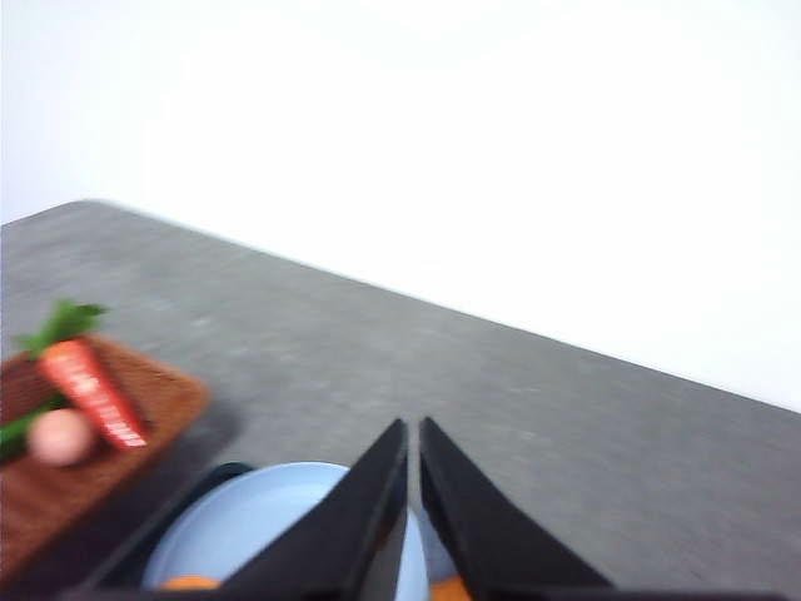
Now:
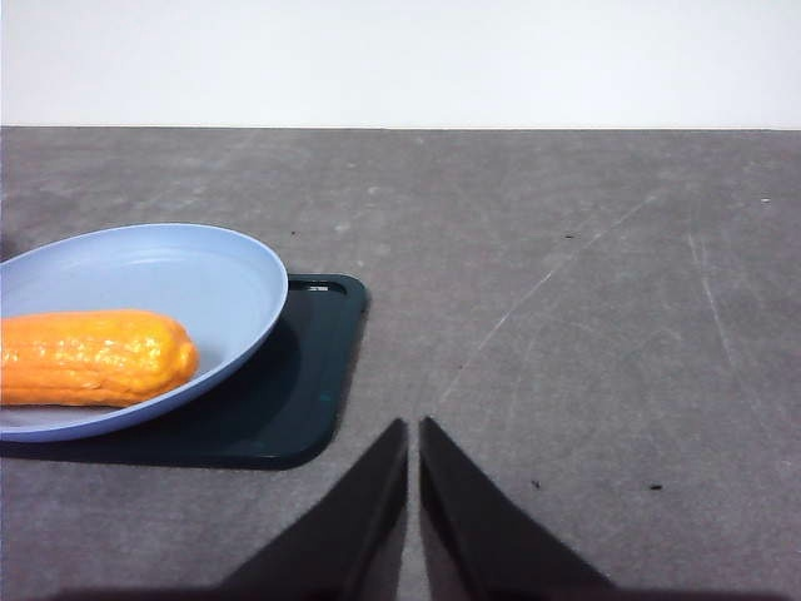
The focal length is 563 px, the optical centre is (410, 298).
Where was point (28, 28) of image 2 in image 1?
[286, 187]
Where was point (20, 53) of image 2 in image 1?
[275, 202]
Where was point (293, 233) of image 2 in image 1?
hidden
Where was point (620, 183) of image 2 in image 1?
[775, 507]
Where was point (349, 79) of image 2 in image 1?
[535, 294]
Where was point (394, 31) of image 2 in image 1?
[588, 270]
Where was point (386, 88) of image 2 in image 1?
[566, 309]
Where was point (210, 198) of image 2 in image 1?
[389, 404]
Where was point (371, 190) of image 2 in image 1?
[525, 436]
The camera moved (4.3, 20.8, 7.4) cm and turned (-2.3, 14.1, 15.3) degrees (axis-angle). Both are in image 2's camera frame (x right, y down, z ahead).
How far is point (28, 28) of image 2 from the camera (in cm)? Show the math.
Same point in image 1: (286, 187)
Lens distortion: small
Without the rotation = (286, 187) rotated by (2.3, -14.1, -15.3) degrees = (97, 212)
Shift in y = 212 − 28 = 184 px
Pixels from centre = 212 − 298 = -86 px
Depth = (focal length × move down − pixels from centre × move ahead) ÷ shift = (563 × 20.8 − (-86) × 7.4) ÷ 184 = (11710.4 − (-636.4)) ÷ 184 = 12346.8 ÷ 184 = 67.1 cm
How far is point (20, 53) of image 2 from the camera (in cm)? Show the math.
Same point in image 1: (275, 202)
Lens distortion: small
Without the rotation = (275, 202) rotated by (2.3, -14.1, -15.3) degrees = (89, 231)
Shift in y = 231 − 53 = 178 px
Pixels from centre = 231 − 298 = -67 px
Depth = (focal length × move down − pixels from centre × move ahead) ÷ shift = (563 × 20.8 − (-67) × 7.4) ÷ 178 = (11710.4 − (-495.8)) ÷ 178 = 12206.2 ÷ 178 = 68.6 cm
